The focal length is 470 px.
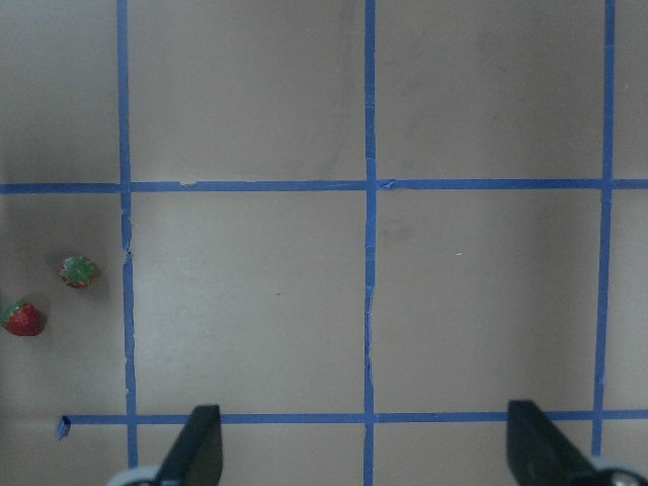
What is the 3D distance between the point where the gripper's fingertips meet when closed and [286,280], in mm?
318

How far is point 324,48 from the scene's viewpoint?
455mm

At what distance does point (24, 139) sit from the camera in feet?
1.506

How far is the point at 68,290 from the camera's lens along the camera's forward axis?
0.472 metres

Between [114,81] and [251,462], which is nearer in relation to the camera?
[114,81]

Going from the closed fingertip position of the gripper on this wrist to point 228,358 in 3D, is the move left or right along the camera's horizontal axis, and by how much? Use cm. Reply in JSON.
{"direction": "left", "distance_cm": 11.1}

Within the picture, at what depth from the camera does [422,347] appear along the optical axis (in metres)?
0.481

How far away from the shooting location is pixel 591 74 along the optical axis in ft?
1.509

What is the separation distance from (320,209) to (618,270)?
30.8 cm

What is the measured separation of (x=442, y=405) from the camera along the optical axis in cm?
48.6

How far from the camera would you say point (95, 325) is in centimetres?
47.5

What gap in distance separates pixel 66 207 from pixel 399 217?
1.084 ft

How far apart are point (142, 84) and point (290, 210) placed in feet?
0.615

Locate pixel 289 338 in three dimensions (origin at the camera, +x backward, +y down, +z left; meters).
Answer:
(-0.478, 0.096, 0.037)

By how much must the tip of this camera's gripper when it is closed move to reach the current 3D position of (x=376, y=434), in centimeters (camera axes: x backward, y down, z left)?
(-32.7, 14.0, -4.0)

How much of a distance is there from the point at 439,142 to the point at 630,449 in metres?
0.379

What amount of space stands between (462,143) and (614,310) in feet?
0.761

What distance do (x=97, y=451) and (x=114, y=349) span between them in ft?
0.360

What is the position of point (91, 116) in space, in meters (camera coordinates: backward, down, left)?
(-0.458, -0.124, 0.228)

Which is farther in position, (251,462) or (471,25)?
(251,462)

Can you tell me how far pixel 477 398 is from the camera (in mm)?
486

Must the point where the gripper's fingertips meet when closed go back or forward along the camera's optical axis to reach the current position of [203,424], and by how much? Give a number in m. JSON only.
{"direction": "back", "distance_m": 0.028}

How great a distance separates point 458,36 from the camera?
0.456 m

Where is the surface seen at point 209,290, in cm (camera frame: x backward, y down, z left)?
(-47.3, 4.6, 11.7)
